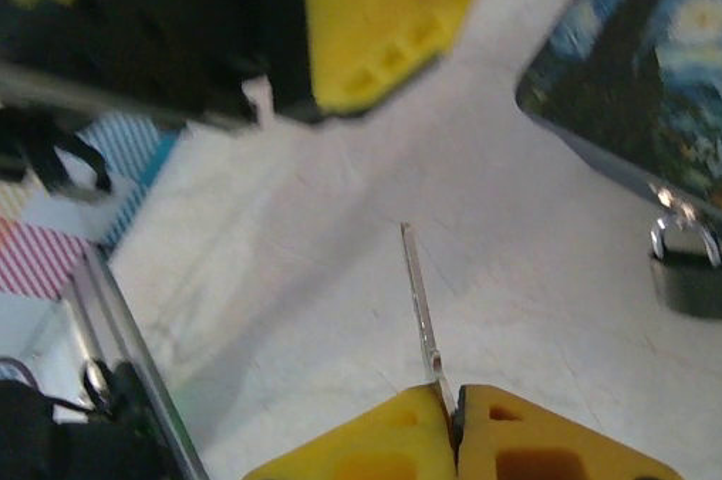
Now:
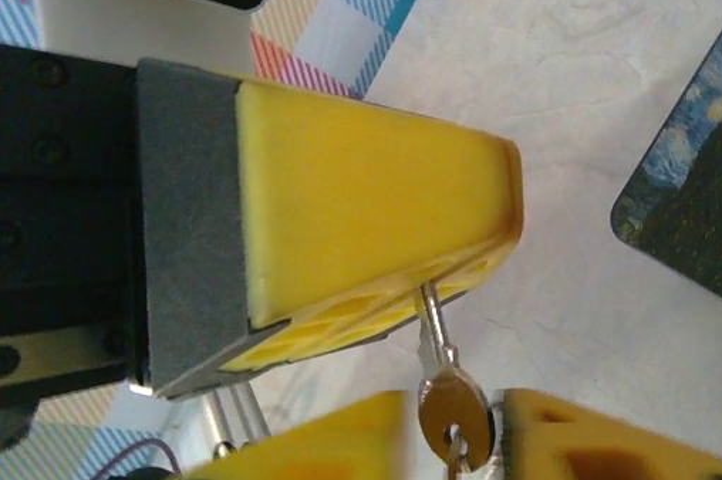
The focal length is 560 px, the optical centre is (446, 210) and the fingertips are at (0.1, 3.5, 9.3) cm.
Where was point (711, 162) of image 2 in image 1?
[615, 33]
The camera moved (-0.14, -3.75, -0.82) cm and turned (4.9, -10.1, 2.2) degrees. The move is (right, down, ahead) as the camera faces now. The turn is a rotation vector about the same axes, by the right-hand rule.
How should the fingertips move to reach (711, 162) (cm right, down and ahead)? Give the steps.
Same point in image 1: (615, 33)
Lens distortion: small
Without the rotation = (615, 33) rotated by (-4.9, 10.1, -2.2) degrees = (718, 65)
Shift in y = 65 − 162 = -97 px
Pixels from centre = 65 − 210 = -145 px
Depth = (focal length × move down − pixels from centre × move ahead) / shift = (560 × (-3.75) − (-145) × (-0.82)) / (-97) = (-2100 − 118.9) / (-97) = -2218.9 / (-97) = 22.9 cm
Right of the camera = (x − centre x) × depth / focal length = (711 − 446) × 22.9 / 560 = 10.8 cm
Down from the camera = (y − centre y) × depth / focal length = (162 − 210) × 22.9 / 560 = -2.0 cm
From the fingertips = (right, down, depth) − fingertips = (10.8, -2.0, 22.9) − (0.1, 3.5, 9.3) = (10.7, -5.5, 13.6) cm
Between the fingers? no
